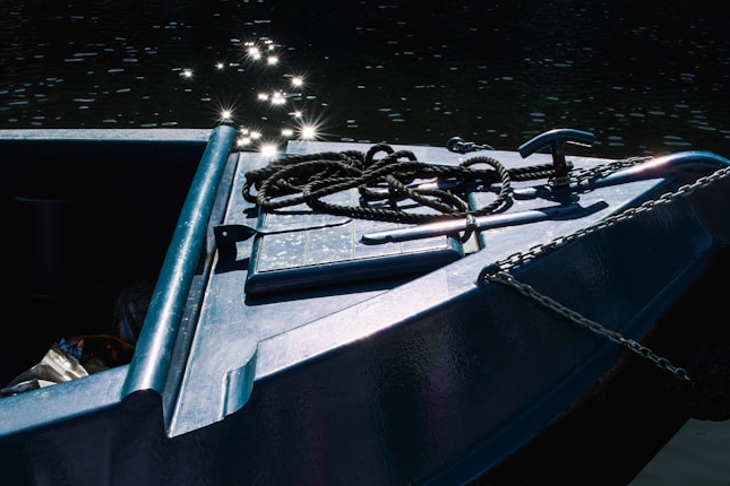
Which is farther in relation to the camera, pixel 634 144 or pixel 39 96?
pixel 39 96

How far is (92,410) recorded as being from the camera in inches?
112

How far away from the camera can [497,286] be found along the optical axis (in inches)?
131

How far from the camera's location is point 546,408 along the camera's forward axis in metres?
3.42

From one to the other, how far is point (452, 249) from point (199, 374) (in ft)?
3.51

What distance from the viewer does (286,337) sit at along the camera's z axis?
3186 millimetres

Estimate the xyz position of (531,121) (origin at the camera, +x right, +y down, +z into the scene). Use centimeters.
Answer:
(182, -133, 1052)

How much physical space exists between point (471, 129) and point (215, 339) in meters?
7.20

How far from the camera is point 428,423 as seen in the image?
3.23 metres

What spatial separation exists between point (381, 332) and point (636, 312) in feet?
3.76

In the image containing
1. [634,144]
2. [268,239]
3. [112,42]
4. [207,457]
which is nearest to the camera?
[207,457]

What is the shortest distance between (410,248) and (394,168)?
818 mm

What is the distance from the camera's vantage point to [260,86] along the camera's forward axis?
39.7ft

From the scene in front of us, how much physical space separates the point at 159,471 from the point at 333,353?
0.63 meters

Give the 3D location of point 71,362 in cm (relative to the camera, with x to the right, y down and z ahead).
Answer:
(-135, 55, 454)

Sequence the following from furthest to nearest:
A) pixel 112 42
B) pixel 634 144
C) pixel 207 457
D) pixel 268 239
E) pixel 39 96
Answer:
1. pixel 112 42
2. pixel 39 96
3. pixel 634 144
4. pixel 268 239
5. pixel 207 457

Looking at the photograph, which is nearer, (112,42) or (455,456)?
(455,456)

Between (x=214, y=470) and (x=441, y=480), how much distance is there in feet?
2.56

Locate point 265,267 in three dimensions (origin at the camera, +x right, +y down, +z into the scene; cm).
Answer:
(-39, 10, 379)

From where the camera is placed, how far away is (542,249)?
11.4 ft

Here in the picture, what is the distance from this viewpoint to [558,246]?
3.54m

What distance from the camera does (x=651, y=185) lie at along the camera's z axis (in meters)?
4.05

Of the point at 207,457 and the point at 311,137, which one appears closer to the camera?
the point at 207,457
